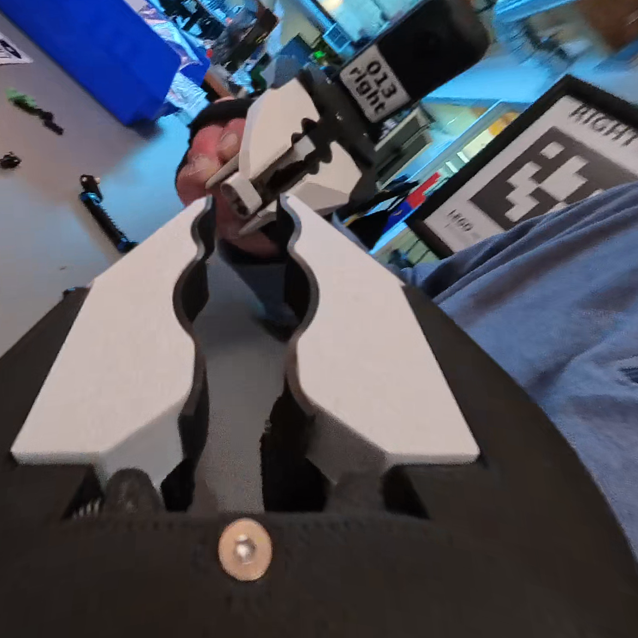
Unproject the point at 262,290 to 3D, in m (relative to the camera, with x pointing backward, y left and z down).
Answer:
(-0.372, 0.050, -0.028)

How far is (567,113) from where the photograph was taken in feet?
2.129

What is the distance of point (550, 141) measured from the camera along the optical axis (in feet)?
2.157

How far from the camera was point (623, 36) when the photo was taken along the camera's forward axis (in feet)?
12.203

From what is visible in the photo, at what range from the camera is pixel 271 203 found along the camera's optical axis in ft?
0.522

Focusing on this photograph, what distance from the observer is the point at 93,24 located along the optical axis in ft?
1.243

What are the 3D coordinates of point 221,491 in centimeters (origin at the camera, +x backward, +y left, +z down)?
(-24.5, 5.4, 8.8)

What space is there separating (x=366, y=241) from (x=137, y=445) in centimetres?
222.3

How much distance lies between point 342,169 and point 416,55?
90mm

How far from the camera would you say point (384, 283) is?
9.8 cm

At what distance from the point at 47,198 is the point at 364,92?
0.724 feet

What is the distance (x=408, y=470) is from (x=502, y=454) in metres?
0.014

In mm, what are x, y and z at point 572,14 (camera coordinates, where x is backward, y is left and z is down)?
(-3763, -2147, -2633)

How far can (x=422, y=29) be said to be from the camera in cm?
22.8

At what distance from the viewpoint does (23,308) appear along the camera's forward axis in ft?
0.654

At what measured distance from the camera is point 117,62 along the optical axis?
15.84 inches
